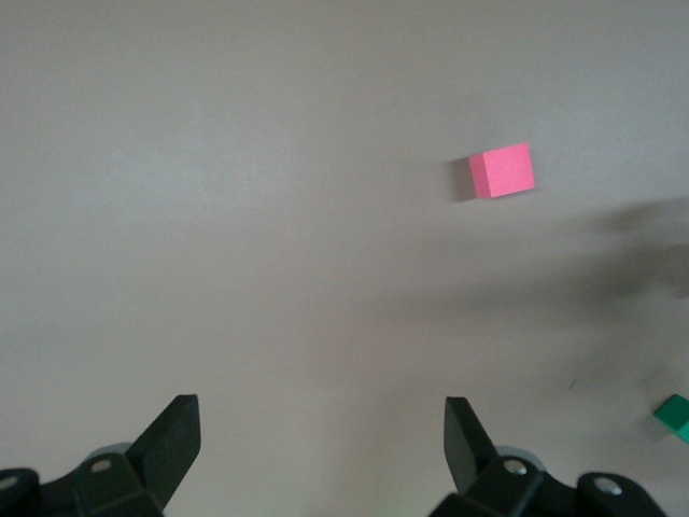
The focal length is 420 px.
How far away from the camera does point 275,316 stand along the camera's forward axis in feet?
2.045

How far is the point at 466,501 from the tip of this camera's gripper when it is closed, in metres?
0.087

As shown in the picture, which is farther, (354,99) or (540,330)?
(540,330)

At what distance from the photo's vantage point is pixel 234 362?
2.079ft

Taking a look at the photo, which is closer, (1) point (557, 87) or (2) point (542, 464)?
(1) point (557, 87)

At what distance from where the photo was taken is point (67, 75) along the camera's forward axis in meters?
0.566

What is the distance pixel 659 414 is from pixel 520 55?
587 mm

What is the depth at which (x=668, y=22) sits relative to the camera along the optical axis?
56.7 centimetres

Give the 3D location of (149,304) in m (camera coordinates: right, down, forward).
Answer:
(-0.296, 0.061, 0.618)

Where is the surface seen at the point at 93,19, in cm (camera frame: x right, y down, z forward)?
(-34.2, -32.7, 55.6)

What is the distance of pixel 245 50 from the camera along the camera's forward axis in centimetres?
56.4

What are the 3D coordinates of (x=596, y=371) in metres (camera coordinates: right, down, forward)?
(0.388, 0.168, 0.644)

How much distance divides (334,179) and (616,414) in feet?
1.888

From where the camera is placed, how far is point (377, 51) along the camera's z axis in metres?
0.567

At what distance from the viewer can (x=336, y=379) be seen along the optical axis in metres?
0.641

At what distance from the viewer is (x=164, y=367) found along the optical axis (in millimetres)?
633

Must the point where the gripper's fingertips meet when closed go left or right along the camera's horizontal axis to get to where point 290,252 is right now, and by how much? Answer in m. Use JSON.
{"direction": "left", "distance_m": 0.074}

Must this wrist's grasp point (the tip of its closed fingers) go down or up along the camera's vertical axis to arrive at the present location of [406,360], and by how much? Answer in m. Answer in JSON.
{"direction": "down", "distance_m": 0.086}

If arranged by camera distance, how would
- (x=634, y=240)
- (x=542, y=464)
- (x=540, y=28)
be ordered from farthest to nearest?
(x=542, y=464) > (x=634, y=240) > (x=540, y=28)

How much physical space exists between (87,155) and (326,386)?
481 mm

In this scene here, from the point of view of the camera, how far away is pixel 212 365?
63.4 cm

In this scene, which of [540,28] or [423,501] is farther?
[423,501]

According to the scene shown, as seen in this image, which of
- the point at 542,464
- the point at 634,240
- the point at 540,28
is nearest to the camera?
the point at 540,28

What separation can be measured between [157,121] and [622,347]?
30.15 inches

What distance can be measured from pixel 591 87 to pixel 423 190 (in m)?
0.273

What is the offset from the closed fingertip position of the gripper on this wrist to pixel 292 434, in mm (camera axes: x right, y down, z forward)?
(-77, 207, 489)

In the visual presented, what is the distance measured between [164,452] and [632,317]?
70.7cm
